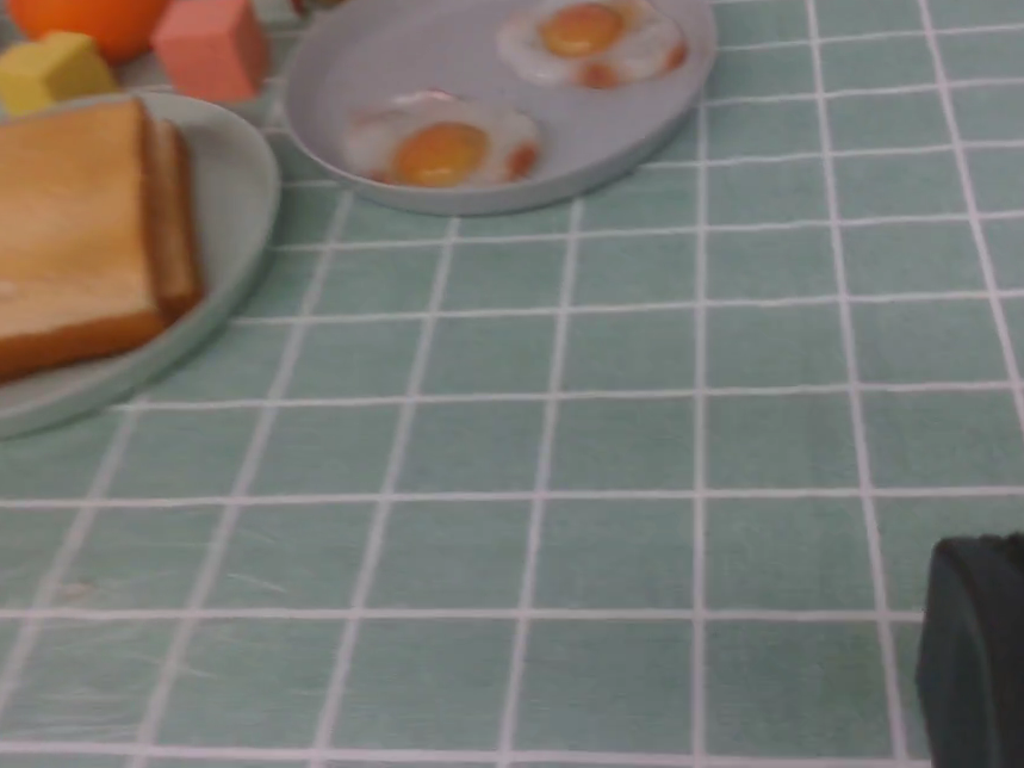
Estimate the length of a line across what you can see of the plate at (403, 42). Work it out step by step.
Real span ≈ 18.6 cm
Edge pixels: (284, 109), (715, 51)
Span in pixels = √((715 − 284)² + (109 − 51)²) = 435 px
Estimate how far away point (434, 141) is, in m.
0.442
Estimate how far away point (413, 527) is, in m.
0.324
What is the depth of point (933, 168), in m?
0.407
